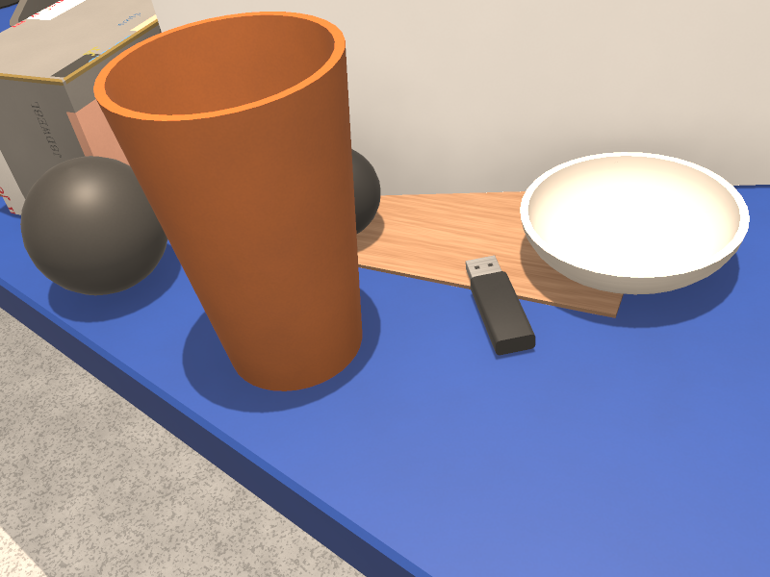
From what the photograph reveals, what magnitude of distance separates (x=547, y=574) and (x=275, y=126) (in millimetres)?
139

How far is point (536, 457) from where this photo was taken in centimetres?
23.4

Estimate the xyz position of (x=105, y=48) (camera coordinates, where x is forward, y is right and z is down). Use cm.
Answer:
(32.3, -11.9, -10.2)

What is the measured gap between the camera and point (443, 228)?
1.076 feet

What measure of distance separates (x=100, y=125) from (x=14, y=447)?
3.629 feet

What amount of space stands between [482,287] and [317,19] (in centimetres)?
11.3

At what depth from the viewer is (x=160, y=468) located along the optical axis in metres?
1.188

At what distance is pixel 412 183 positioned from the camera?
13.66 inches

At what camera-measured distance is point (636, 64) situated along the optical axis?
29.8 cm

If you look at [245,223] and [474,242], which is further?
[474,242]

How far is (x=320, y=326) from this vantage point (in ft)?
0.822

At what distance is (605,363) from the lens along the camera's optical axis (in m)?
0.260

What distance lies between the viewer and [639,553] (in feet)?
0.676

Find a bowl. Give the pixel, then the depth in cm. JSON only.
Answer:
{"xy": [633, 221], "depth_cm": 30.9}

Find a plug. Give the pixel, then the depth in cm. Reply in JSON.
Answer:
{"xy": [500, 307], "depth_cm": 27.5}

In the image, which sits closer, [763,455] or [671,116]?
[763,455]

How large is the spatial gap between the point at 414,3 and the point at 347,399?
154 millimetres

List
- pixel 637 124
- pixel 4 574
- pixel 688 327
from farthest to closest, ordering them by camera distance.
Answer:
pixel 4 574 > pixel 637 124 > pixel 688 327

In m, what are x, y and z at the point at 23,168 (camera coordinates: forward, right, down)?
(0.351, -0.167, -0.055)
